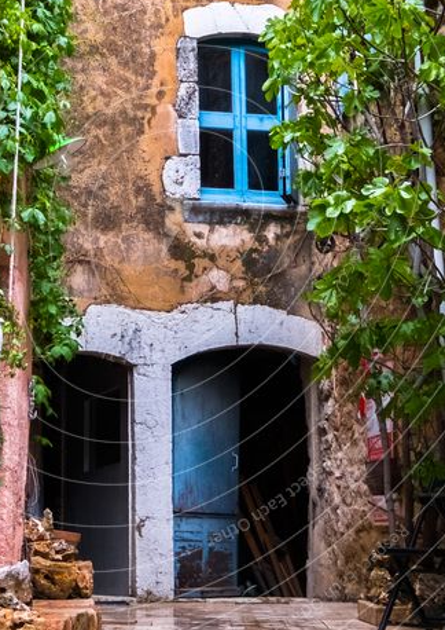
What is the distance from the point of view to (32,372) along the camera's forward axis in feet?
30.9

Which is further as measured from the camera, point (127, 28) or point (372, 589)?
point (127, 28)

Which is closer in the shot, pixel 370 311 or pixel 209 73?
pixel 370 311

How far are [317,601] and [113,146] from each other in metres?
3.83

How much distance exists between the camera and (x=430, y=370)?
768cm

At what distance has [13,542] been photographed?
24.9 feet

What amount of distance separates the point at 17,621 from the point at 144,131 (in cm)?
533

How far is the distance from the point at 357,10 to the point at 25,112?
187cm

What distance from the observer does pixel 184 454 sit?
1124cm

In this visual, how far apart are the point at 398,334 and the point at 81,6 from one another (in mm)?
4973

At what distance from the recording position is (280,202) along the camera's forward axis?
11.4 m

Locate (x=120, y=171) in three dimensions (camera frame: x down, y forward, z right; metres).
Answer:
(-1.14, 11.05, -0.81)

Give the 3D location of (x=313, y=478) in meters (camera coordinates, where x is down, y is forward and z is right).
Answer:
(1.30, 11.30, 0.73)

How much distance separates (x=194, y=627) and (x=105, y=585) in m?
2.69

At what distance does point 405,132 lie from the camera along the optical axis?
8205 millimetres

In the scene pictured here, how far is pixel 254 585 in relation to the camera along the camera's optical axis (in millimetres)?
11833

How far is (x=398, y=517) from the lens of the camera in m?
9.07

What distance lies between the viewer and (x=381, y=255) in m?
7.19

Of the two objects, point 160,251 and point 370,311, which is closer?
point 370,311

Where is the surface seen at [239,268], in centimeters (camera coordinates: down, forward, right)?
(-37, 1114, 14)

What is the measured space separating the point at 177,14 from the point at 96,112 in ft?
3.57
